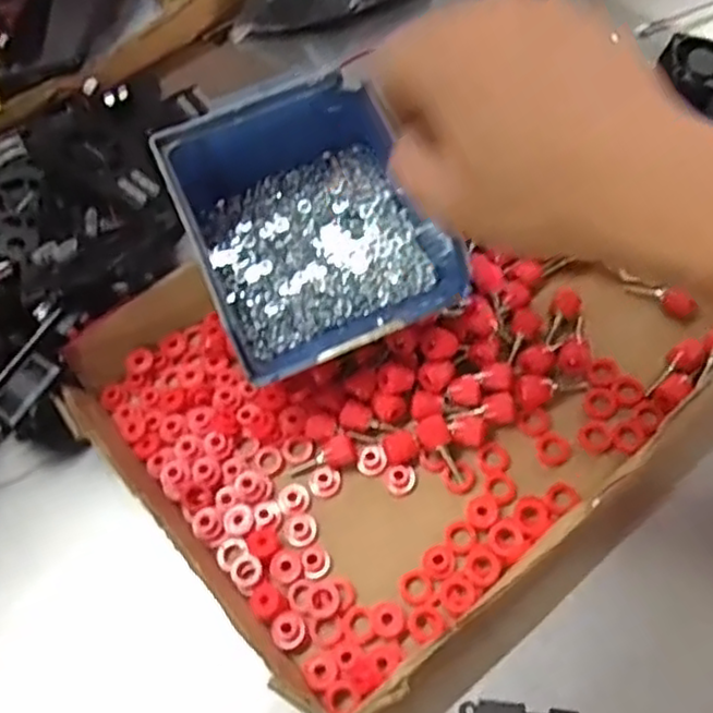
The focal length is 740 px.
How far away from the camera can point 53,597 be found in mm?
370

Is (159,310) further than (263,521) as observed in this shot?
Yes

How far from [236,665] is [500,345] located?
0.682 ft

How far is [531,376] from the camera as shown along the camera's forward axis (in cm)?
37.4

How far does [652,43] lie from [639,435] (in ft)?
0.925

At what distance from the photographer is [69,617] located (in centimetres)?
36.6

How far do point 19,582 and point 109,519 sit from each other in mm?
53

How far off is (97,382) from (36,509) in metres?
0.073

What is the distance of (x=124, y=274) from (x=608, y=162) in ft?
0.930

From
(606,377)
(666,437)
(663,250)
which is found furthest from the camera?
(606,377)

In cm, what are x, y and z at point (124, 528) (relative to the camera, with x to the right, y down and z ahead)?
(-11.9, 8.8, 38.3)

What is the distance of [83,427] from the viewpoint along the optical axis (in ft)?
1.219

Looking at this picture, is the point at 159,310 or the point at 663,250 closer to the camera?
the point at 663,250

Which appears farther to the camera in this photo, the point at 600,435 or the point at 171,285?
the point at 171,285

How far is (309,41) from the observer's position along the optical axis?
0.561 m

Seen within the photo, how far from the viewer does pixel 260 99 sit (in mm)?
381

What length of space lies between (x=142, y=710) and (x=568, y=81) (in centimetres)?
32.2

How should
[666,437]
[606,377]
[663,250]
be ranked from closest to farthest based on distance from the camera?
1. [663,250]
2. [666,437]
3. [606,377]

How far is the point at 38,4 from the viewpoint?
58.8 cm

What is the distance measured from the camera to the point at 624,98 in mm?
248

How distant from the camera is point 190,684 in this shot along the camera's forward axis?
1.142ft

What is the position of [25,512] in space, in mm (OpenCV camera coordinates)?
(-173, 82, 387)

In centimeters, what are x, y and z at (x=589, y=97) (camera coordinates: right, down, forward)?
(7.8, -8.7, 24.8)
